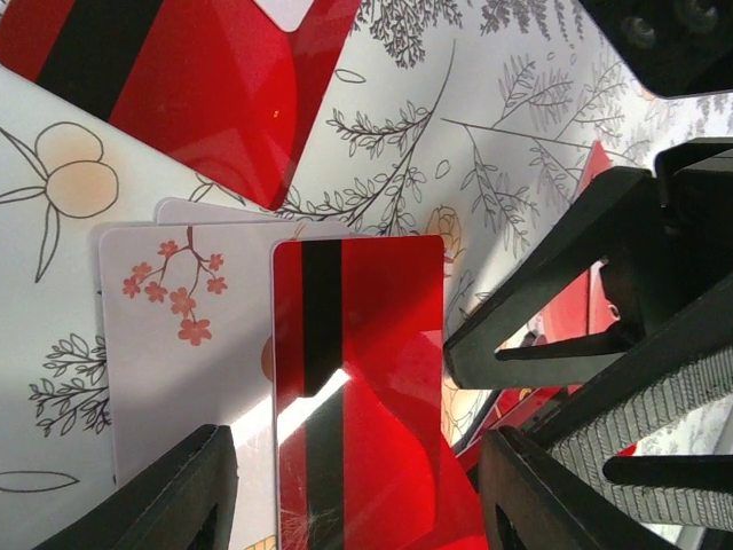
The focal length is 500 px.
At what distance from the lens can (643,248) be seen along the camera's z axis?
5.60 inches

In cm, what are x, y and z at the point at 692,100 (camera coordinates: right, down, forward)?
(18.1, -9.7, 27.9)

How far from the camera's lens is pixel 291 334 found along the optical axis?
0.108 meters

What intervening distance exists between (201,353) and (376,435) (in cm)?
5.6

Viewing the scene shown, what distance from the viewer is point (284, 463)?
11.0cm

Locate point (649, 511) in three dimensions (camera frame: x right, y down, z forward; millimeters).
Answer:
(54, 45, 95)

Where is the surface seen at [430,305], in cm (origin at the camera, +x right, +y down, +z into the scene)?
(1.8, 0.8, 14.0)

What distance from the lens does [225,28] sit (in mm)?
91

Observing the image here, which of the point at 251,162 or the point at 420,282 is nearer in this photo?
the point at 251,162

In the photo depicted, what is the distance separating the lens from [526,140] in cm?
16.6

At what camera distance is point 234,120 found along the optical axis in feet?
0.309

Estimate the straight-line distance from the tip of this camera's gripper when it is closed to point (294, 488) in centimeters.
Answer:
2.8

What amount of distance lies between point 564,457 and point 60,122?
10.3 centimetres

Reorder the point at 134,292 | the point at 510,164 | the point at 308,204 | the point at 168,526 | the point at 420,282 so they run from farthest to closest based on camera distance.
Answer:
the point at 510,164 > the point at 420,282 > the point at 308,204 > the point at 134,292 > the point at 168,526

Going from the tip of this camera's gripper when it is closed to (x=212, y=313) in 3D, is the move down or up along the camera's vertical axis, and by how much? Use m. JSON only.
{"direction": "up", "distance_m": 0.027}

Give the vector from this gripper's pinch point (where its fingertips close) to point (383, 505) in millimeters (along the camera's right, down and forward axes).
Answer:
(6, 28, 39)

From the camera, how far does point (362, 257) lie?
120 mm

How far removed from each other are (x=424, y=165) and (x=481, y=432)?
8.9cm

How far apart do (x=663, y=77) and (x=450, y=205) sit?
6.1cm

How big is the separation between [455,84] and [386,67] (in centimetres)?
2.7

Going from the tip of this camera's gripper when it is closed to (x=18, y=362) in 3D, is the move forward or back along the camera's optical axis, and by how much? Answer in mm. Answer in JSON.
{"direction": "back", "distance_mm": 21}

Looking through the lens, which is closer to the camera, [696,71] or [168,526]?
[168,526]

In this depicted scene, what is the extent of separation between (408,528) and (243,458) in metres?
0.064

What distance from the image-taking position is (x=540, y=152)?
0.173 meters

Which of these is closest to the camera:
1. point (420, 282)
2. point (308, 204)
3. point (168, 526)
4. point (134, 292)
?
point (168, 526)

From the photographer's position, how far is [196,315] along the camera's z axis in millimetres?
93

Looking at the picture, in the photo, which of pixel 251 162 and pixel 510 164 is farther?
pixel 510 164
